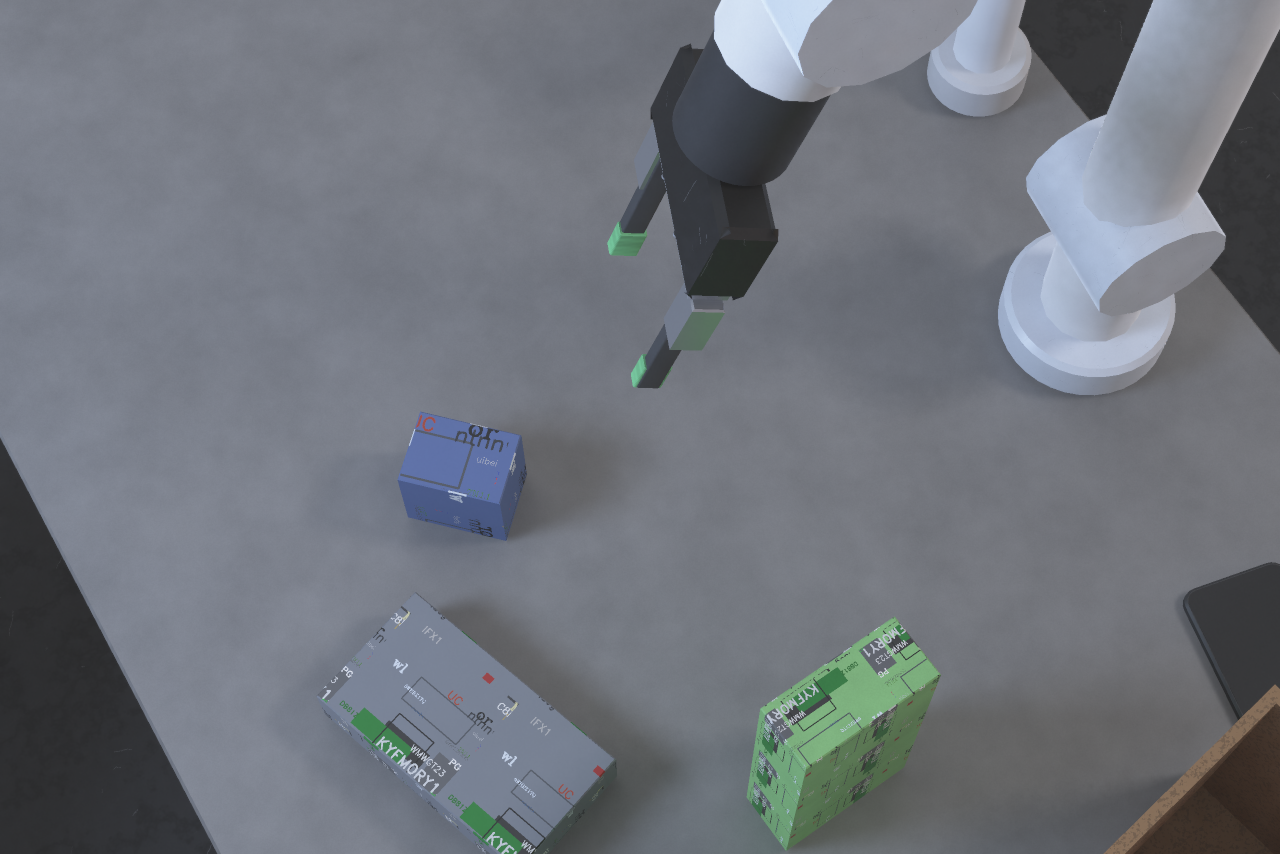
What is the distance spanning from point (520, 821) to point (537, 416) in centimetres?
27.9

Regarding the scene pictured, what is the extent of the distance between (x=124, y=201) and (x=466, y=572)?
363 mm

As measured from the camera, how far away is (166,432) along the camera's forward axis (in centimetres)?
137.5

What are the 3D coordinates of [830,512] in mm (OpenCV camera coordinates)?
(121, 54, 1349)

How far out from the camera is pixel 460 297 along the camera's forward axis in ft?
4.641

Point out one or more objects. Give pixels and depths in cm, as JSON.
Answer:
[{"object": "box", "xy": [463, 476], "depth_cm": 129.3}]

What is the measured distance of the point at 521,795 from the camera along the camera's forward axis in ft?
4.053

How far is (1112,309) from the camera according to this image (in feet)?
4.175

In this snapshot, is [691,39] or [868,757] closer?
[868,757]

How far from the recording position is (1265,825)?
4.053ft

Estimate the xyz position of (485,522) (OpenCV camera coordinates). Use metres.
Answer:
(-0.096, 0.060, 1.321)

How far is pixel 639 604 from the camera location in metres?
1.324

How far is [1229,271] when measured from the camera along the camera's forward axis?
216.9 cm

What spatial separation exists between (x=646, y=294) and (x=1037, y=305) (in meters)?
0.257

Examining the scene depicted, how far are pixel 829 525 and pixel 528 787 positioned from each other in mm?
261

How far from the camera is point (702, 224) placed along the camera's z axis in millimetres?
980

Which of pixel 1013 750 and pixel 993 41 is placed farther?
pixel 993 41

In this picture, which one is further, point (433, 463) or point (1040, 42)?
point (1040, 42)
